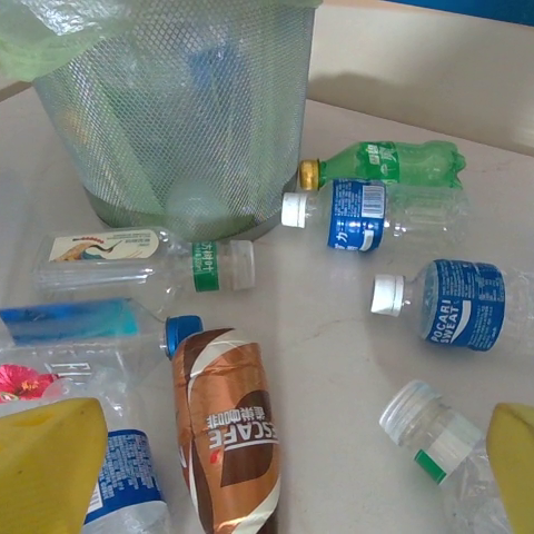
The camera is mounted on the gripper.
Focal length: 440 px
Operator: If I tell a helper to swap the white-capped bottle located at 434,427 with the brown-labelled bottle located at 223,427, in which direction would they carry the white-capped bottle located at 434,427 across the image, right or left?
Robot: Left.
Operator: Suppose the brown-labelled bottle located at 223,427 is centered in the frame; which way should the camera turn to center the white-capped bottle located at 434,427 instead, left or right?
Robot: Right.
